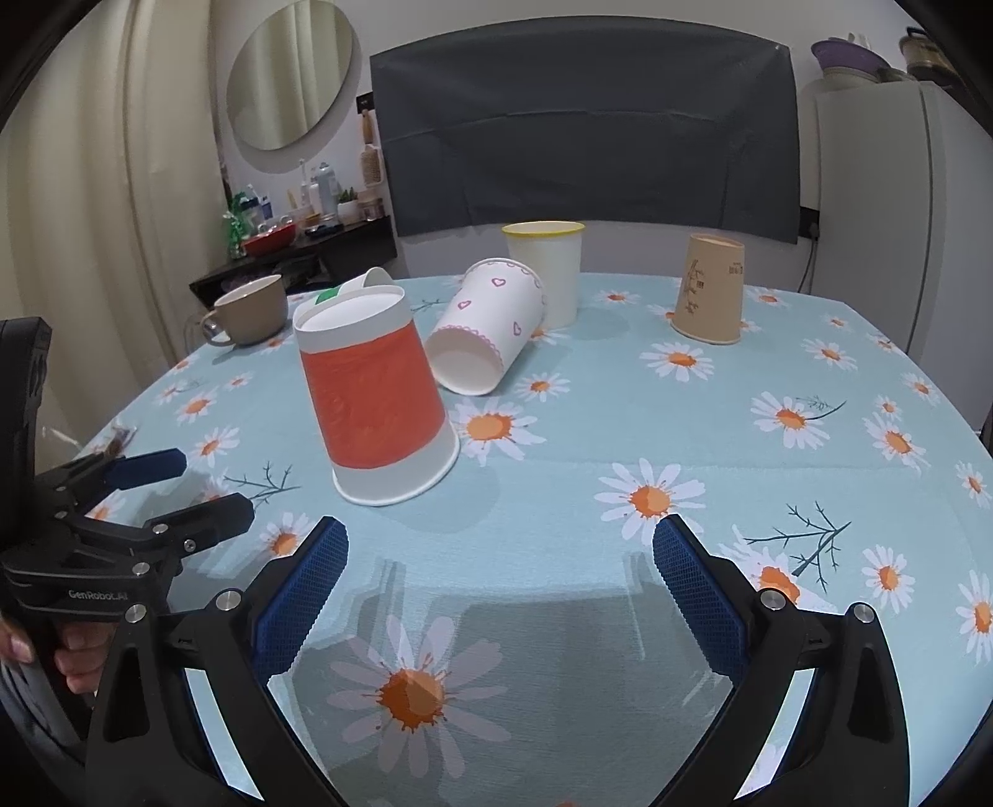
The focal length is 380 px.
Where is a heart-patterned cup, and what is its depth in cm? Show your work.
Location: (498, 306)
Endpoints: (449, 305), (522, 347)
Apparent span = sqrt((522 - 449)**2 + (347 - 305)**2) = 84 px
Real span ~ 5.6 cm
Depth = focal length * real span / apparent span = 380 * 5.6 / 84 = 25.3 cm
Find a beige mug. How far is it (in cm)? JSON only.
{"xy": [253, 312], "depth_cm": 38.6}
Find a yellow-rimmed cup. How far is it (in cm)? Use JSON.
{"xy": [550, 247], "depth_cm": 28.6}
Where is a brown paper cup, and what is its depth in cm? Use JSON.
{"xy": [708, 306], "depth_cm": 27.9}
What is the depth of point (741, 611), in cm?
6.0
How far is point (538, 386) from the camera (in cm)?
26.0
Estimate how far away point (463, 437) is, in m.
0.222
